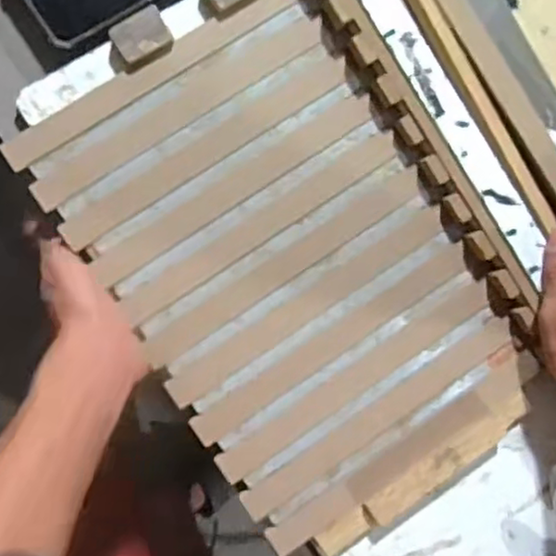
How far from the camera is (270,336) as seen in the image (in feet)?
1.59

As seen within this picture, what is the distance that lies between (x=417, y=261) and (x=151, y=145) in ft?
0.67

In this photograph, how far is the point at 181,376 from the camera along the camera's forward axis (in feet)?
1.55

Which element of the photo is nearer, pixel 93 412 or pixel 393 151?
pixel 93 412

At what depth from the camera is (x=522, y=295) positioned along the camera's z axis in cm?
48.3

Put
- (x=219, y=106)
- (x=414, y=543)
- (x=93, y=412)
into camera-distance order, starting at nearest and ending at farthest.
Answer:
(x=93, y=412) < (x=219, y=106) < (x=414, y=543)

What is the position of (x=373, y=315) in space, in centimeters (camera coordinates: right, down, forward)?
(6.8, 2.6, 48.7)

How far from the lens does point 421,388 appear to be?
496 mm

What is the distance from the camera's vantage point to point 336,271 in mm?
481

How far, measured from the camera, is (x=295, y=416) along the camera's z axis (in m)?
0.49

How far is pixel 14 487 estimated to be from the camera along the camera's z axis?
37.8cm

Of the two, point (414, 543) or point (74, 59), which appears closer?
point (74, 59)

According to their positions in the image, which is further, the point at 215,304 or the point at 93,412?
the point at 215,304

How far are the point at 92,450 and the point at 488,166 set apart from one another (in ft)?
1.03

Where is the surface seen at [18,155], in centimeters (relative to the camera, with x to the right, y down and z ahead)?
(-17.2, -8.2, 45.1)

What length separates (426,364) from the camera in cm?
49.4

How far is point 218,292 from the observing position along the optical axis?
477 mm

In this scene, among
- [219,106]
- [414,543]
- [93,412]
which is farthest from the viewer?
[414,543]

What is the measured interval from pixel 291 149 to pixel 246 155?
0.03 metres

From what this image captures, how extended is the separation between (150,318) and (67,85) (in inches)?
6.62

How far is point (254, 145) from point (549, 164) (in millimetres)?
224

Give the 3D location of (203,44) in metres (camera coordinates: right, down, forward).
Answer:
(-0.051, -0.160, 0.455)

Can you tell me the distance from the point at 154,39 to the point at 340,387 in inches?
10.71
